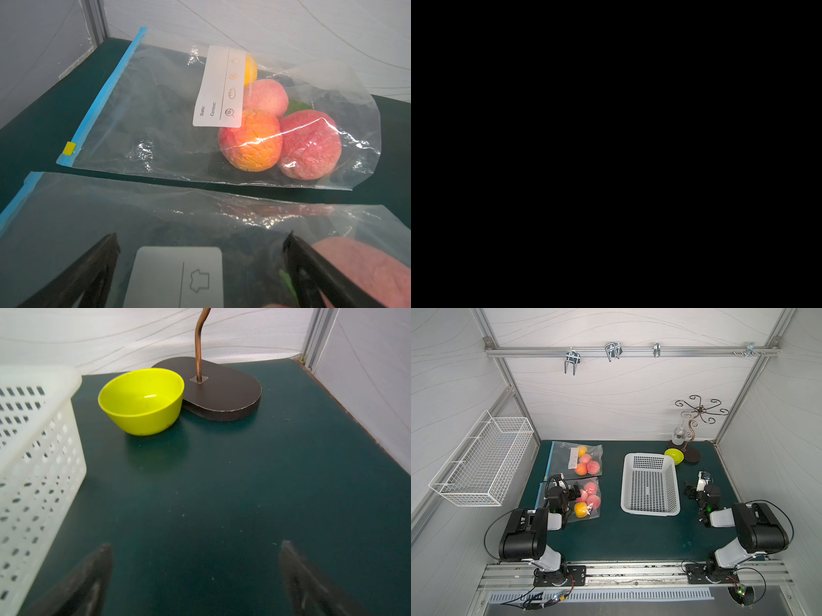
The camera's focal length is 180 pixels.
how far r the fingers from the stand at pixel [222, 388]
Answer in a sentence. -> That's about 26.2 centimetres.
Would you say the yellow-green bowl at pixel [142, 402] is left or right of the gripper? Answer in a sentence. -> For the yellow-green bowl at pixel [142, 402], it's left.
how far do I still have to push forward to be even with the yellow-green bowl at pixel [142, 402]
Tell me briefly. -> Around 23.6 centimetres forward.
